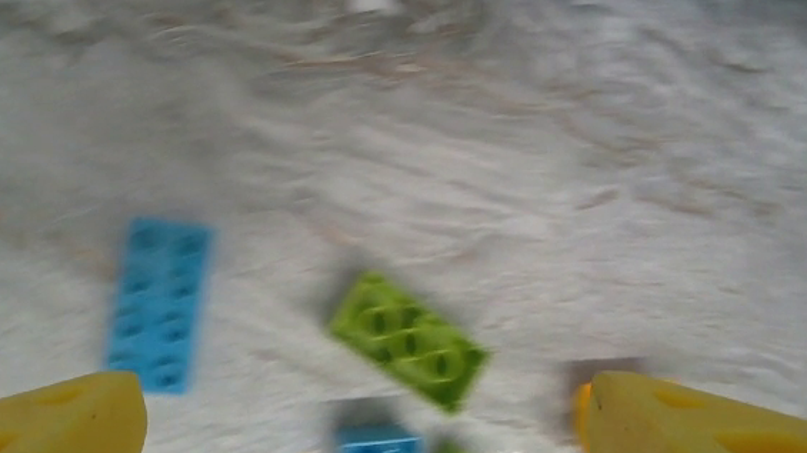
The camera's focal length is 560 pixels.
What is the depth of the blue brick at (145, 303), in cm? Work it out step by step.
Physical size ≈ 3.1 cm
Opposite edges: (114, 299), (199, 312)
Apparent size = √((199 − 114)² + (312 − 299)²) = 86 px
Depth = focal length × physical size / apparent size = 560 × 3.1 / 86 = 20.2 cm
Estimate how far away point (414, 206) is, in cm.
25.6
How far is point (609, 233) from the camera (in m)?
0.278
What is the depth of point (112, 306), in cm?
22.1
